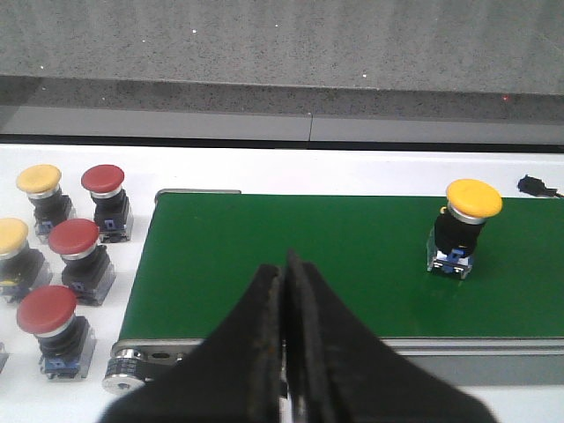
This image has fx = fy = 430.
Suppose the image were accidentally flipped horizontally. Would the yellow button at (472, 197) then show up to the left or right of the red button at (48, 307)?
left
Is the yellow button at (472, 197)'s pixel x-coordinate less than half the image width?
no
